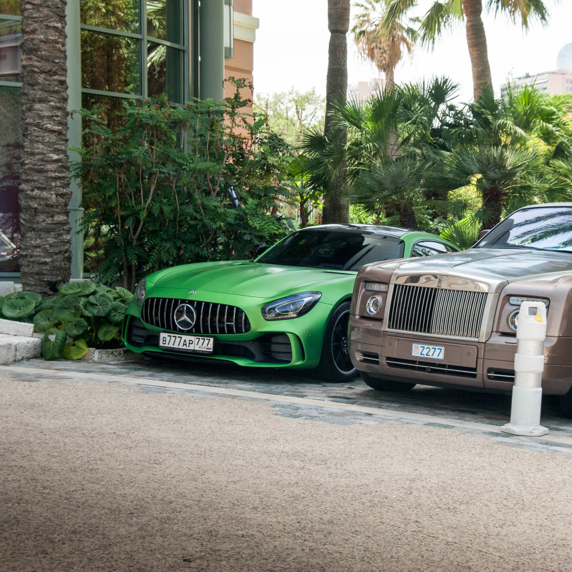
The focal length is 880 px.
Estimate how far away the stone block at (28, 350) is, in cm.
826.6
